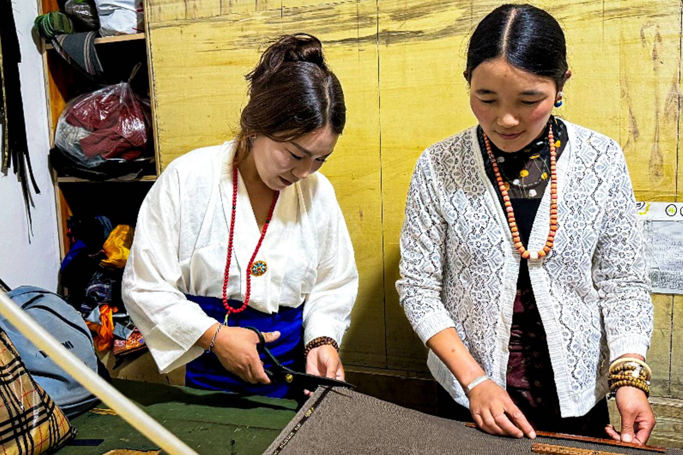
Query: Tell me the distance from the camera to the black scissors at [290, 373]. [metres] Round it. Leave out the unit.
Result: 2.0
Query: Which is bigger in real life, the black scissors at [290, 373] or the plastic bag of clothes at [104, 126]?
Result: plastic bag of clothes
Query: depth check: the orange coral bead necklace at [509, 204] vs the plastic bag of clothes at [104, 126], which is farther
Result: plastic bag of clothes
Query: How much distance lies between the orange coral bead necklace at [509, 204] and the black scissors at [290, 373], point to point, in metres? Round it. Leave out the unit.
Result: 0.6
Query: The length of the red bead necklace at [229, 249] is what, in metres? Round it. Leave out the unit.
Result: 0.3
